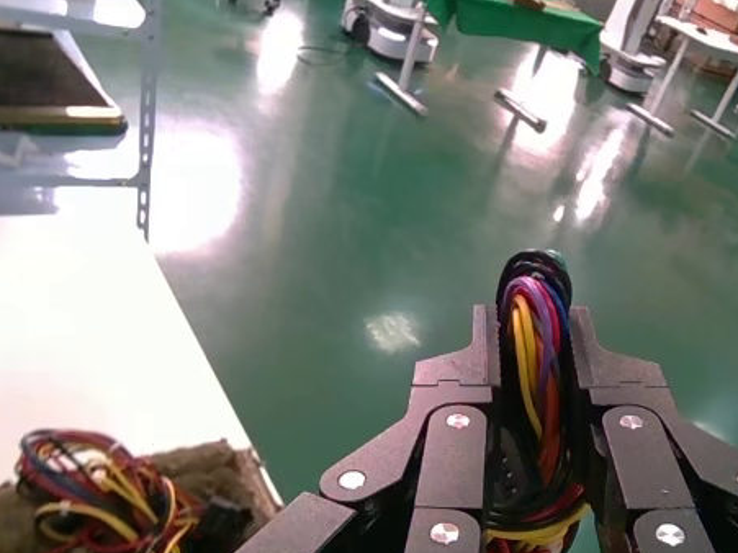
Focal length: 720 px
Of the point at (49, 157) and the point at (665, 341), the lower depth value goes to the point at (49, 157).
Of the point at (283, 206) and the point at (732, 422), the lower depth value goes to the point at (732, 422).
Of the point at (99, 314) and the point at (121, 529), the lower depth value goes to the point at (121, 529).
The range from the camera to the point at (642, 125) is 4.7 m.
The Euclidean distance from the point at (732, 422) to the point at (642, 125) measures 3.0 m.
